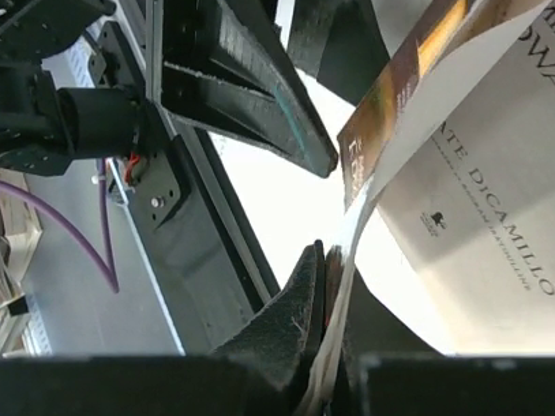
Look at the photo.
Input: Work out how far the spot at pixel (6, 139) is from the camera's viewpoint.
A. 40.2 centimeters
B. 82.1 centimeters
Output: A
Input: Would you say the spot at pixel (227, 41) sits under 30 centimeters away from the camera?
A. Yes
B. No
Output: A
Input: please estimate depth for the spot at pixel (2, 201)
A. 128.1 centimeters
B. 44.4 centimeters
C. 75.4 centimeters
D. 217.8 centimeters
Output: C
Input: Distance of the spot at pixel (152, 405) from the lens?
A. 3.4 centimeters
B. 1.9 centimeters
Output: A
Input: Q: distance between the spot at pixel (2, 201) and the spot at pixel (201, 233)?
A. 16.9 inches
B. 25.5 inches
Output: A
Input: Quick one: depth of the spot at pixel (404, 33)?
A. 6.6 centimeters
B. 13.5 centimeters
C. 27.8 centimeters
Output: C
